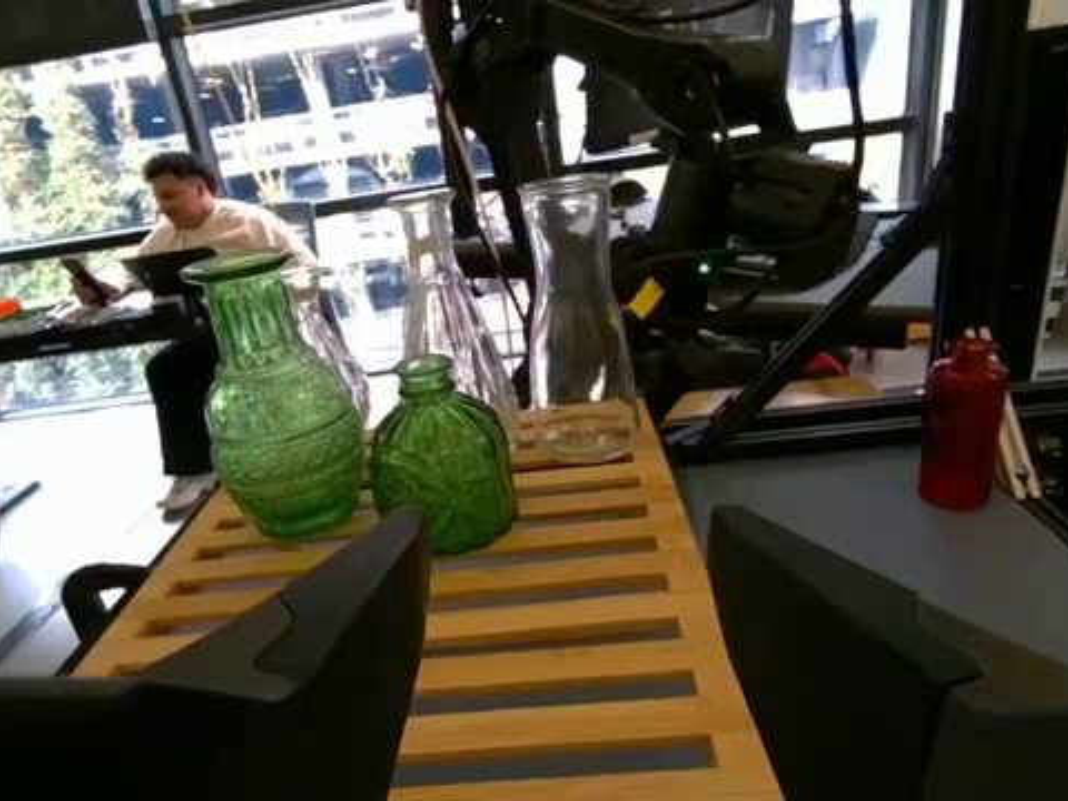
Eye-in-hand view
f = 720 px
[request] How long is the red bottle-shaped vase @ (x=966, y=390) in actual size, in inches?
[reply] 5.4
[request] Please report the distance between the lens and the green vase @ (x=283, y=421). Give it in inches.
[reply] 12.8
